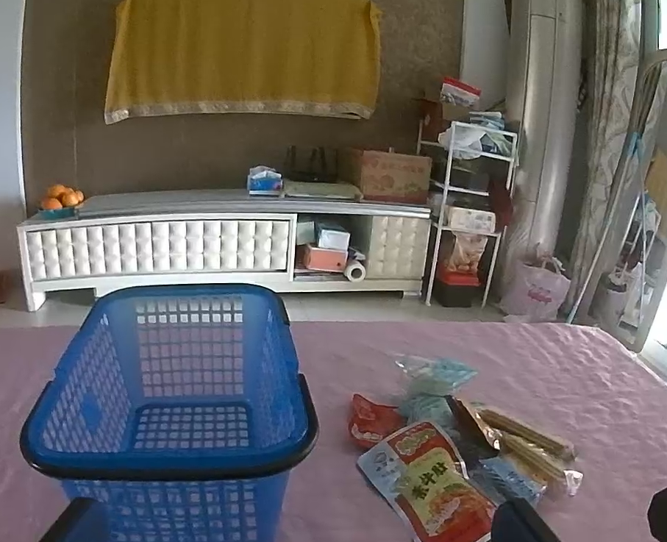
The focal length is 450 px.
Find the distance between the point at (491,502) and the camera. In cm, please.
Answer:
Close to 31.2 centimetres.
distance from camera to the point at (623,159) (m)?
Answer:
About 1.742 metres from the camera.
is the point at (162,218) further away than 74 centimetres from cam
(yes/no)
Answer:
Yes
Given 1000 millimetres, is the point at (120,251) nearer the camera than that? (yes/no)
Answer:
No
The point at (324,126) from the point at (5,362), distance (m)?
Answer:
I get 1.688 metres.
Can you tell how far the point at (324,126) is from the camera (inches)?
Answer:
76.1 inches, roughly.
